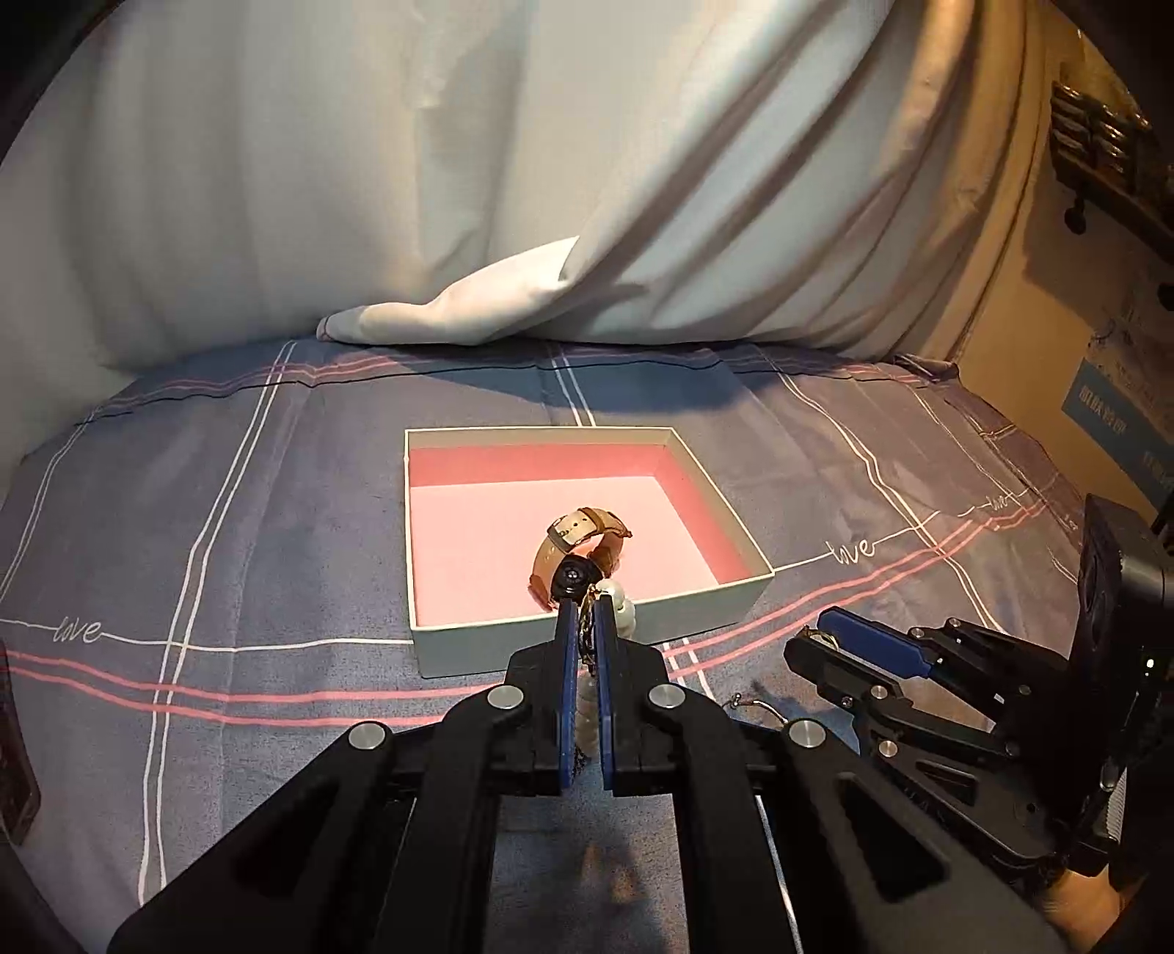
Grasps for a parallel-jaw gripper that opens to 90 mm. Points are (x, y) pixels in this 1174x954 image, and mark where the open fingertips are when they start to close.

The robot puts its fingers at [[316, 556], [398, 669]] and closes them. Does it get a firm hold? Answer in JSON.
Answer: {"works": false, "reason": "finger_hits_object"}

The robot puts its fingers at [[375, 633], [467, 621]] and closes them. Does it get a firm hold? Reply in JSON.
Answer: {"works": true}

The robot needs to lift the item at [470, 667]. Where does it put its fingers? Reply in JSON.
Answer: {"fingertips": [[395, 608], [442, 605]]}

